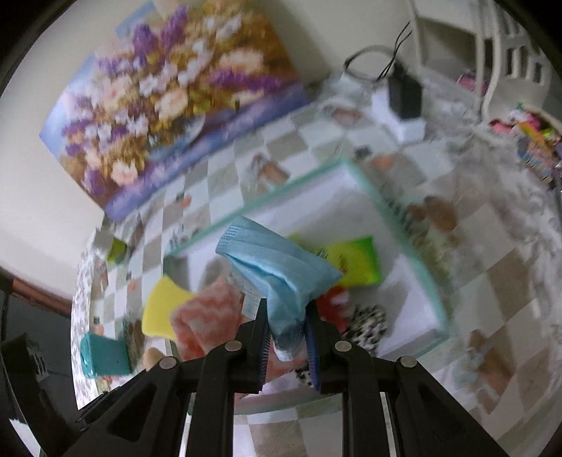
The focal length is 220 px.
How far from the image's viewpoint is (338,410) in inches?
6.53

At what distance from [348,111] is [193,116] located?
0.300 m

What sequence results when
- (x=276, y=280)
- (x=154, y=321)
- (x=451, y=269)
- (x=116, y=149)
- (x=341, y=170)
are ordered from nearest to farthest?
(x=276, y=280)
(x=451, y=269)
(x=154, y=321)
(x=341, y=170)
(x=116, y=149)

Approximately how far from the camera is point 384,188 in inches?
9.56

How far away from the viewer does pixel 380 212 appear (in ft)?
0.715

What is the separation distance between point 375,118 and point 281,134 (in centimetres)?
17.1

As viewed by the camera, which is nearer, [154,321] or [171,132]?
[154,321]

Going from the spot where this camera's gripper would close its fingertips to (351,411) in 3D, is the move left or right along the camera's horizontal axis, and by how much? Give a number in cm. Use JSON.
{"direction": "right", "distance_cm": 1.8}

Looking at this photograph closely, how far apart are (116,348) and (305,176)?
431 millimetres

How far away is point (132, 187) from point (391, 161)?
1.813 ft

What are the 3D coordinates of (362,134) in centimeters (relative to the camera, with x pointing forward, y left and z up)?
(28.8, -12.2, 17.7)

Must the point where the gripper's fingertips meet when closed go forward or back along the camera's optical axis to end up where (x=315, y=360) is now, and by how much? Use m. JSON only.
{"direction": "back", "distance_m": 0.057}

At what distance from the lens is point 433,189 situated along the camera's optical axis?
0.218m

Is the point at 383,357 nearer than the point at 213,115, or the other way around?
the point at 383,357

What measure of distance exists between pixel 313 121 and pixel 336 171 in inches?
6.02

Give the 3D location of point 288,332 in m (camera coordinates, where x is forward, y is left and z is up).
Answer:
(0.101, -0.002, -0.042)

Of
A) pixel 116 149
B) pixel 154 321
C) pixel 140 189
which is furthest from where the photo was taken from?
pixel 140 189

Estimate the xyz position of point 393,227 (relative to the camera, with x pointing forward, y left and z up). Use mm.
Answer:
(197, -110, 20)

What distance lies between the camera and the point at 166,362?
0.063 meters

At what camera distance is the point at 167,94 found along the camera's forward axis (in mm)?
295

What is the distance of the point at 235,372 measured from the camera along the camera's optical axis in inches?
2.63

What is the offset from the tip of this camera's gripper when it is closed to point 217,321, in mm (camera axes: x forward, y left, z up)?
(38, 57, -25)

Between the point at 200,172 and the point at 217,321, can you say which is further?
the point at 200,172

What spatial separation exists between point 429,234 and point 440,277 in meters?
0.050

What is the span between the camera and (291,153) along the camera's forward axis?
12.62 inches

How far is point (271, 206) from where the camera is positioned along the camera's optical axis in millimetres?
281

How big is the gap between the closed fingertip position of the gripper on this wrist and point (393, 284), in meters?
0.128
